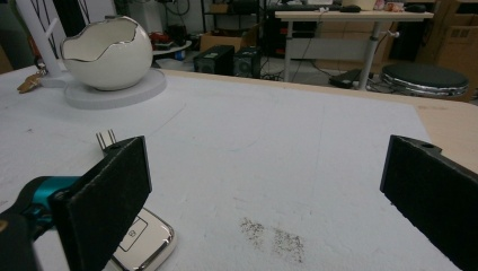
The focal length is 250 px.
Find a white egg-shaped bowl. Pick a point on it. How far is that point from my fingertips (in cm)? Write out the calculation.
Where the fingertips would meet: at (258, 149), depth: about 11.2 cm
White egg-shaped bowl: at (106, 53), depth: about 34.7 cm
Ahead = object depth - fingertip depth = 34.7 - 11.2 = 23.5 cm
Right of the fingertips: about -19.8 cm
Down from the fingertips: about -12.2 cm
Distance = sqrt(ahead^2 + right^2 + down^2) = sqrt(23.5^2 + (-19.8)^2 + (-12.2)^2) = 33.1 cm
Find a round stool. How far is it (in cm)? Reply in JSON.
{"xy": [425, 80], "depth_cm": 82.3}
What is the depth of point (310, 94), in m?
0.40
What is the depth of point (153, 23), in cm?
265.1
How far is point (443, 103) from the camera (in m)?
0.38
